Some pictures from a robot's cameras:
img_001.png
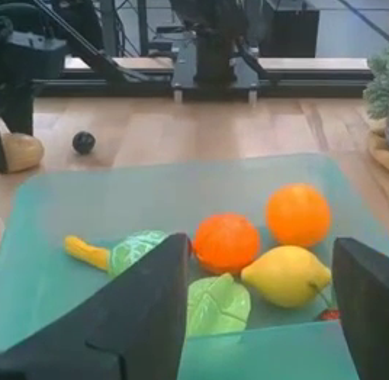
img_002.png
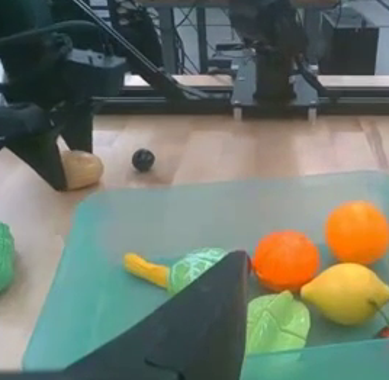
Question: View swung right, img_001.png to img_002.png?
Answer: no

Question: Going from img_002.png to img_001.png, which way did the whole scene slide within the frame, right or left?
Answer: left

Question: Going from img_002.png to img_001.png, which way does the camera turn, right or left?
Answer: right

